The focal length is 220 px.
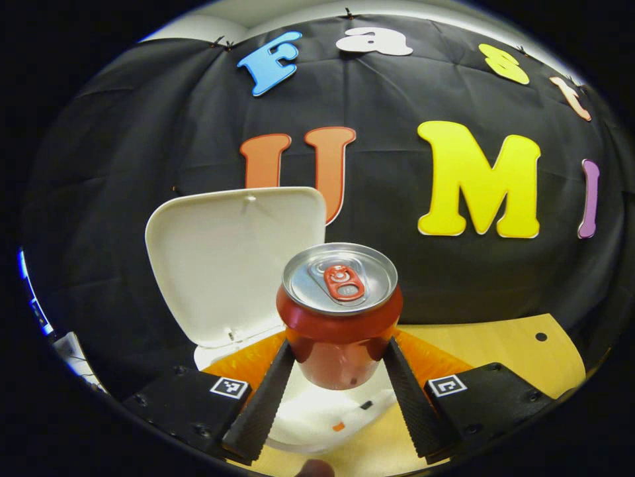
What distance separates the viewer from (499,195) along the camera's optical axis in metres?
0.342

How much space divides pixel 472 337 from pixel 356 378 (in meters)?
0.544

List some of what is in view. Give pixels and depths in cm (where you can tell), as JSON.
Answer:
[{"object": "red pop can", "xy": [339, 312], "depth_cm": 7.9}, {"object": "white garbage bin", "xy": [317, 415]}]

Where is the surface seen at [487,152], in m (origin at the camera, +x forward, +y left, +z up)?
(0.331, -0.378, 0.232)

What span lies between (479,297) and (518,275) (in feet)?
0.445

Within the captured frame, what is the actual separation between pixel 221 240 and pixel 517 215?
0.582 metres

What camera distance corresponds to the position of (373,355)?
0.312 feet

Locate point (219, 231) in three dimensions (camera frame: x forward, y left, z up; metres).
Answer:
(0.172, 0.086, 0.007)

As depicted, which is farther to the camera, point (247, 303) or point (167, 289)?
point (247, 303)

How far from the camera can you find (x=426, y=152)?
38.3cm

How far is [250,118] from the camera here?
49.5 centimetres

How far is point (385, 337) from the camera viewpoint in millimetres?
89

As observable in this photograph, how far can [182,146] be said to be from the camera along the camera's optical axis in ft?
1.790

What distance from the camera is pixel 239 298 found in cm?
20.6

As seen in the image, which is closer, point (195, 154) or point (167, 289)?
point (167, 289)

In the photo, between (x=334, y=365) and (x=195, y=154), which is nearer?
(x=334, y=365)

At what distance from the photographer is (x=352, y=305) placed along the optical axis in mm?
82

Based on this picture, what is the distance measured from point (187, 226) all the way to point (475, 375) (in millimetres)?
213
